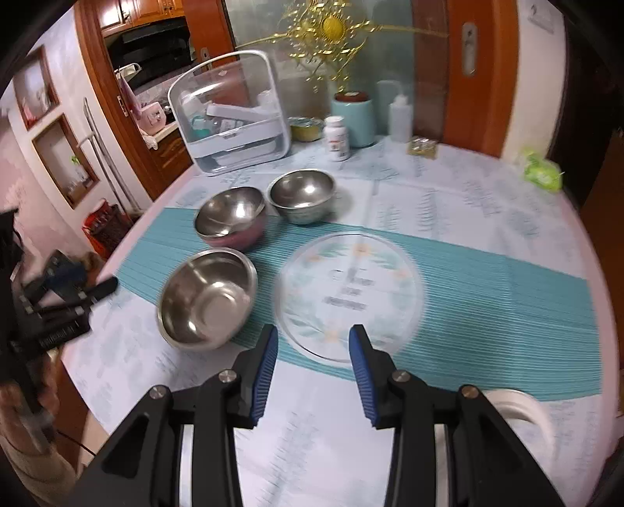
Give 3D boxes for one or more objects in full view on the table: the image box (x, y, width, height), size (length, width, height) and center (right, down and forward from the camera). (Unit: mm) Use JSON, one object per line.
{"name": "stainless steel bowl", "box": [158, 248, 99, 102], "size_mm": [150, 141, 48], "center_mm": [-137, 65, 296]}

